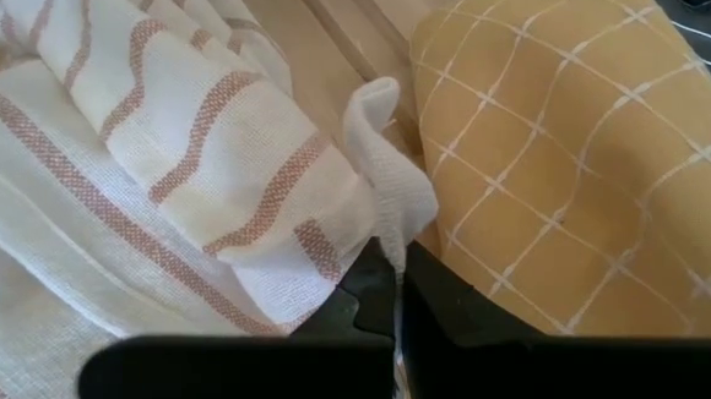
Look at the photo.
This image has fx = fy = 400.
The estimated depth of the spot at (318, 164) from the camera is 14.4 cm.
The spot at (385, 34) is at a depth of 31.2 cm.
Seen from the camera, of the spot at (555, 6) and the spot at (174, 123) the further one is the spot at (555, 6).
